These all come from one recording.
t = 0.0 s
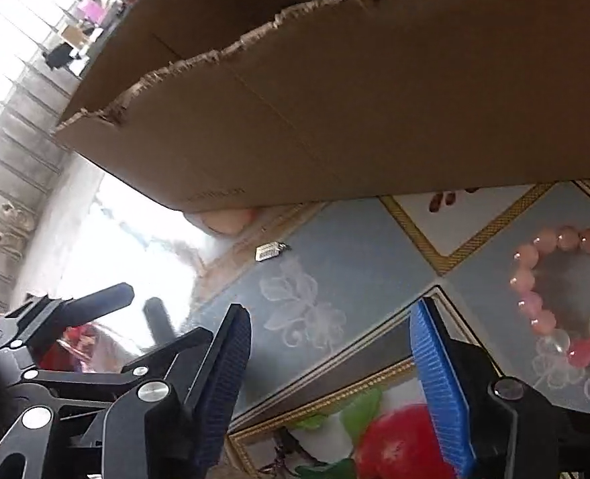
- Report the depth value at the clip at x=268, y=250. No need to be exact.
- Looks like 9 inches.
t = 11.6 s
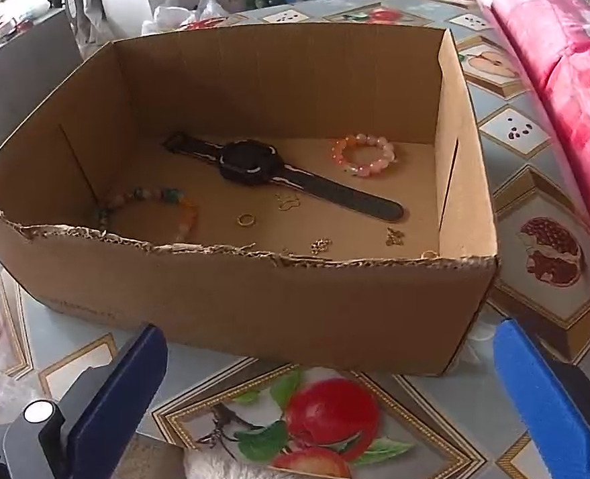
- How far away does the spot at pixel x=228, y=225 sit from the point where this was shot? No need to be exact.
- I'd estimate 12 inches.
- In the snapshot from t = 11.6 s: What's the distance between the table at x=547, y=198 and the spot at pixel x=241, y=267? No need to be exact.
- About 10 inches apart.
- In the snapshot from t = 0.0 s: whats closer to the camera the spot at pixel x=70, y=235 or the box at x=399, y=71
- The box at x=399, y=71.
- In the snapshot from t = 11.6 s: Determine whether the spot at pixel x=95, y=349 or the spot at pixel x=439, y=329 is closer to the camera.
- Should be the spot at pixel x=439, y=329.
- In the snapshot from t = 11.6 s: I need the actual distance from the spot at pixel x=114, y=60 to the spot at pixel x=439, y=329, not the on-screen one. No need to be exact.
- Close to 14 inches.
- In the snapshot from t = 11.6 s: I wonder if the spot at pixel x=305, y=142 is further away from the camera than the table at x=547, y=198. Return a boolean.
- true
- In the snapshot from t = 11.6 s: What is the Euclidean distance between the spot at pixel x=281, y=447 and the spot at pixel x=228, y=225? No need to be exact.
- Approximately 7 inches.
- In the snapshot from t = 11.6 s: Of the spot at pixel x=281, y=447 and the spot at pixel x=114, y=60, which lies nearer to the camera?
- The spot at pixel x=281, y=447 is nearer the lens.
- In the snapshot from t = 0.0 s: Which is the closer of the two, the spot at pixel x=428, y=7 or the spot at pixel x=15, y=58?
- the spot at pixel x=428, y=7
